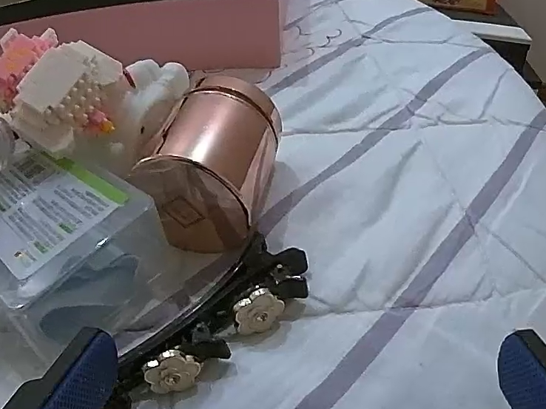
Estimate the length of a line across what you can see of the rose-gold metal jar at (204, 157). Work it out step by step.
Actual size ≈ 4.3 cm
Endpoints: (163, 128), (264, 200)
Size in pixels = √((264 - 163)² + (200 - 128)²) = 124 px
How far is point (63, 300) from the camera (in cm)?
11.6
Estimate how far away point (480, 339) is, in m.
0.13
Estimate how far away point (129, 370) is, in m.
0.11
